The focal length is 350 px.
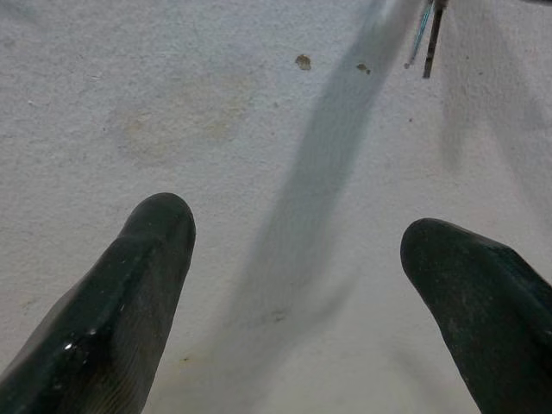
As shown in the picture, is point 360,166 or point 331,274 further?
point 331,274

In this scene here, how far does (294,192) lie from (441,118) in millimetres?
97

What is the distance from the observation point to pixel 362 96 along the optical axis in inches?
7.27

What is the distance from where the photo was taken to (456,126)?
0.211 metres

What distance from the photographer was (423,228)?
0.098 m

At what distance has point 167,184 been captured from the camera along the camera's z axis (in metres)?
0.181

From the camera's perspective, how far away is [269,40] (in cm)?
15.8

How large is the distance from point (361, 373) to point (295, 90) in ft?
0.940

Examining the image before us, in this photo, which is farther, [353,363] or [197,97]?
[353,363]

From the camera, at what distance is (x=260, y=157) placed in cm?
18.8

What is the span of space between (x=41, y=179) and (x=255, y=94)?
10.8 cm

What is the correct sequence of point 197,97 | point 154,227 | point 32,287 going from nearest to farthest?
point 154,227 < point 197,97 < point 32,287

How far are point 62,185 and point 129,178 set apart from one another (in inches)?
1.19

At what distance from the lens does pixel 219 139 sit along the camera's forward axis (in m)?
0.176

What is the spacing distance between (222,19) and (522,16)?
0.157m

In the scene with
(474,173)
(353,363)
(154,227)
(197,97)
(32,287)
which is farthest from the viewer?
(353,363)

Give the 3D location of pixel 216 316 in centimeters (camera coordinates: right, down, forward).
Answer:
(-4.3, 7.7, 24.6)

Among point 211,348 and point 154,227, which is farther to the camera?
point 211,348

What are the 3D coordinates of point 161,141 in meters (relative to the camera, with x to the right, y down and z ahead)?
(-0.056, -0.032, 0.168)

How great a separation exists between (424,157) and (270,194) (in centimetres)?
10.0

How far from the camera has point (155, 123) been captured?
0.163 metres

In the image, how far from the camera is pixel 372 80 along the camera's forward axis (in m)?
0.181

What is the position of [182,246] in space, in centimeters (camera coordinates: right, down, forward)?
(-2.5, 1.0, 9.1)
